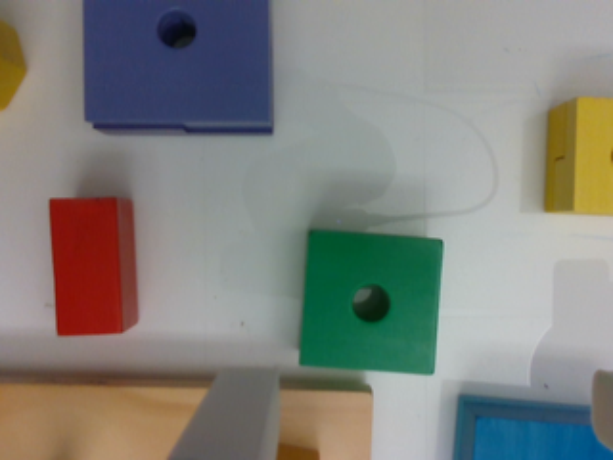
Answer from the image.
What's the depth of the surface at (441, 259) in this frame? Answer: approximately 10.2 inches
How far is the surface at (441, 133) from me, looking through this camera? Answer: approximately 11.3 inches
What's the distance to the surface at (158, 409) from the camera position? Answer: approximately 10.6 inches
The surface at (119, 77) — depth? Answer: approximately 10.1 inches
what is distance between the surface at (158, 409) and the surface at (441, 259) Answer: approximately 5.7 inches
From the camera's point of view, is the surface at (41, 169) more than 4.6 inches away? Answer: yes
What's the distance to the surface at (514, 77) from the camera position? Answer: approximately 11.3 inches
Tell me the distance from the viewpoint to the surface at (408, 242). Answer: approximately 10.1 inches
